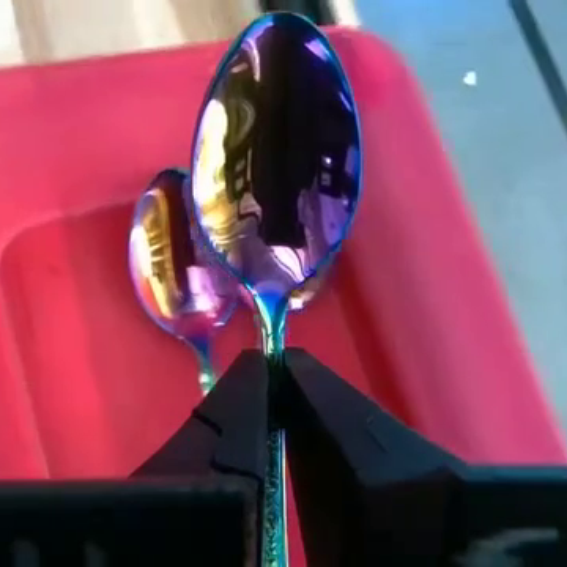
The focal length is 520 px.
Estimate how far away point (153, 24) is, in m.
0.199
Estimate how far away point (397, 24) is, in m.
0.228
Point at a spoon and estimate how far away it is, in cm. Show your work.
Position in the image: (276, 148)
Opposite edges: (194, 200), (356, 200)
Apparent span = 356 - 194 = 162 px
True span ≈ 3.4 cm
Distance = focal length · true span / apparent span = 520 · 3.4 / 162 = 10.9 cm
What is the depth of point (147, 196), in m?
0.147
